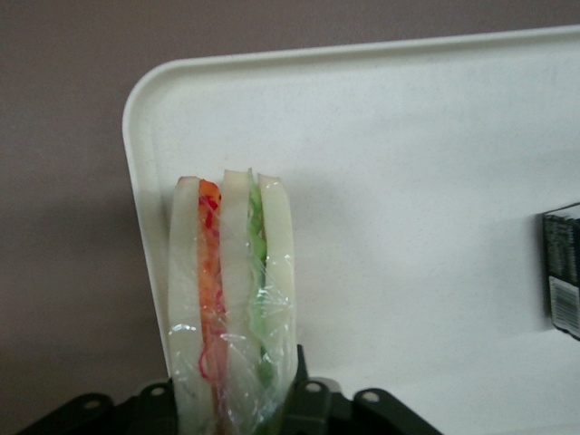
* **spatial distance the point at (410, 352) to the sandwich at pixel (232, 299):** 14 centimetres
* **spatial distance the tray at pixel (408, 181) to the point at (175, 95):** 14 centimetres
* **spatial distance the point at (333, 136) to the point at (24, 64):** 16 centimetres
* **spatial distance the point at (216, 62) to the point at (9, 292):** 17 centimetres
